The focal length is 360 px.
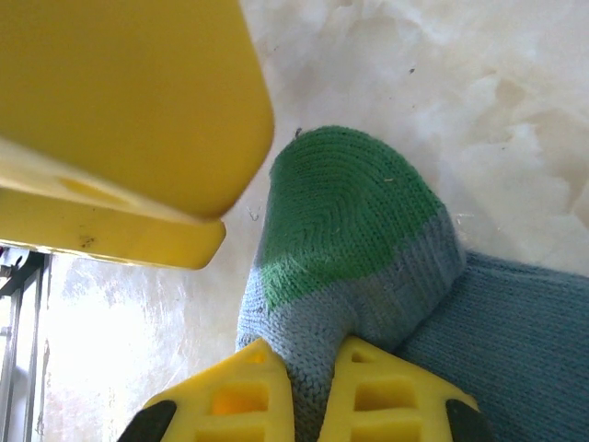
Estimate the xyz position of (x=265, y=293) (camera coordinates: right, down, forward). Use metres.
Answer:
(-0.007, 0.016, 0.084)

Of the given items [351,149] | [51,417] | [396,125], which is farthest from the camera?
[51,417]

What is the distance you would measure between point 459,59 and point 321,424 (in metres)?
0.121

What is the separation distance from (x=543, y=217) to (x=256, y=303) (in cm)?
7.8

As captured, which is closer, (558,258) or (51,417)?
(558,258)

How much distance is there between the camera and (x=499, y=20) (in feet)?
0.390

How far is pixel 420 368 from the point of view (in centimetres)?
7.6

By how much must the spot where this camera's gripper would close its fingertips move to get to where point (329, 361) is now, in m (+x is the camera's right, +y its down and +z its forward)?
(0.007, -0.006, -0.015)

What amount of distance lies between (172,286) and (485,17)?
16.8 centimetres

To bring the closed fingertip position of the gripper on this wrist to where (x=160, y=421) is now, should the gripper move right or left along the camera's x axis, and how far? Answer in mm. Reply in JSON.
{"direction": "left", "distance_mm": 22}

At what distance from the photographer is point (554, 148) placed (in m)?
0.098

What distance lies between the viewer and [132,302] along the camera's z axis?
189mm

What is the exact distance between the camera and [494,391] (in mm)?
83

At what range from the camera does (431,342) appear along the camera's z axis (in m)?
0.092

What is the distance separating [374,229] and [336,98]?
0.089 m

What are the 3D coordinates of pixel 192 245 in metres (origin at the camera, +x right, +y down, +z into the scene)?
(-0.029, 0.006, 0.102)

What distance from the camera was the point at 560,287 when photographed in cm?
8.3

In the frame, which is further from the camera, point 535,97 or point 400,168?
point 535,97

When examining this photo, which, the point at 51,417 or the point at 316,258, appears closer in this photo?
the point at 316,258

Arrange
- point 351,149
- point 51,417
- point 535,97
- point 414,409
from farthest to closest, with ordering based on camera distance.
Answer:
1. point 51,417
2. point 535,97
3. point 351,149
4. point 414,409

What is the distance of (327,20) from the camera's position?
17.0cm

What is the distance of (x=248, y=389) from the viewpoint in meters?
0.070

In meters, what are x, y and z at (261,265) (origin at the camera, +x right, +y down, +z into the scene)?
(-0.008, 0.010, 0.088)

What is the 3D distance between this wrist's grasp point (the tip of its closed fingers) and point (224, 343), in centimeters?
5.9

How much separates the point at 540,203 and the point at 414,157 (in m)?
0.040

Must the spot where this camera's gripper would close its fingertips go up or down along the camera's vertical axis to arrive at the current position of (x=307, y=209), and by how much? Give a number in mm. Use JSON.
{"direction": "up", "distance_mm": 39}
